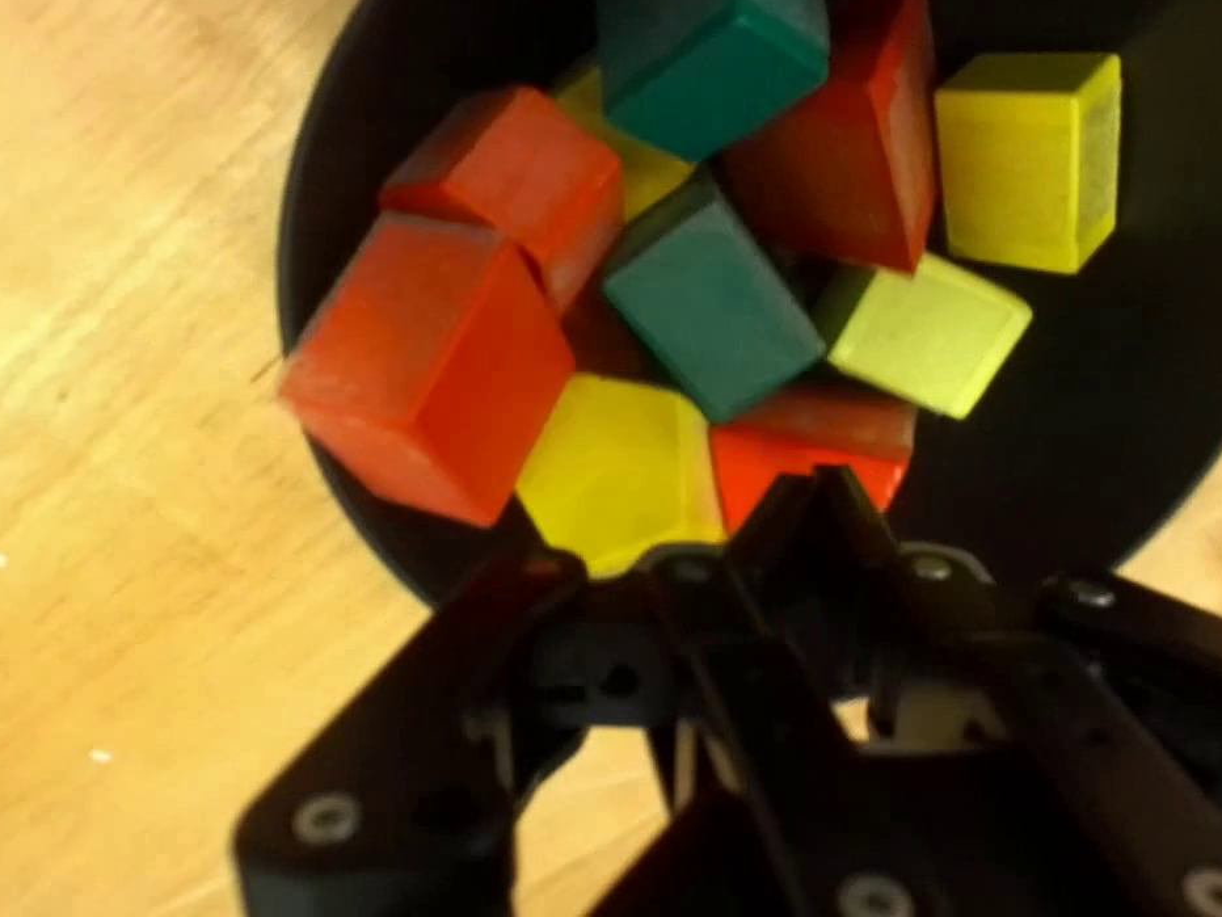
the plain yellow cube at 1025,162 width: 32 millimetres
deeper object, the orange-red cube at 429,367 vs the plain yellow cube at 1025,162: The plain yellow cube
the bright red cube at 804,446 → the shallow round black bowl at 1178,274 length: 77 millimetres
